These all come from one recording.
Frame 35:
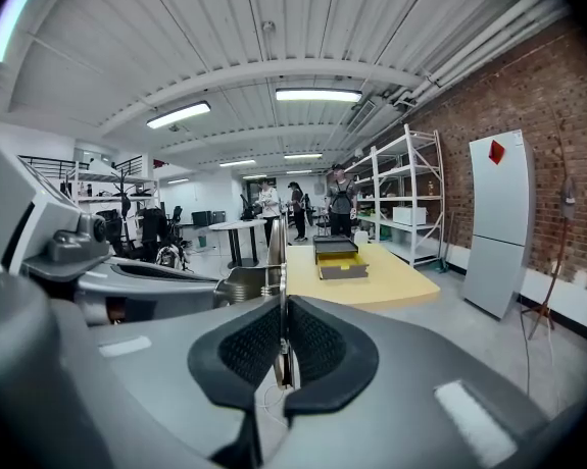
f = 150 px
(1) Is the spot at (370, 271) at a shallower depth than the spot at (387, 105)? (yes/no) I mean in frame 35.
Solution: Yes.
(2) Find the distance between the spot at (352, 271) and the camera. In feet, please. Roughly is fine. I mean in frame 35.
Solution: 8 ft.
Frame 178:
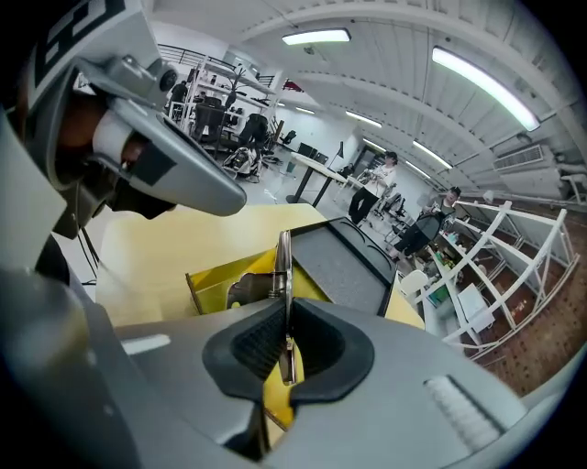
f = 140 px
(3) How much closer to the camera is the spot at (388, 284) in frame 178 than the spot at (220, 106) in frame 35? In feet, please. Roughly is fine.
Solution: 25 ft.
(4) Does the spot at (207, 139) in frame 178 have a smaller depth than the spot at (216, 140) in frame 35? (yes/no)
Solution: Yes.
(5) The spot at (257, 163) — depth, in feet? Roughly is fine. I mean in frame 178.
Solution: 30 ft.
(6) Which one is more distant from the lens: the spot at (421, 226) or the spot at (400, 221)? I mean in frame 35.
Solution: The spot at (400, 221).
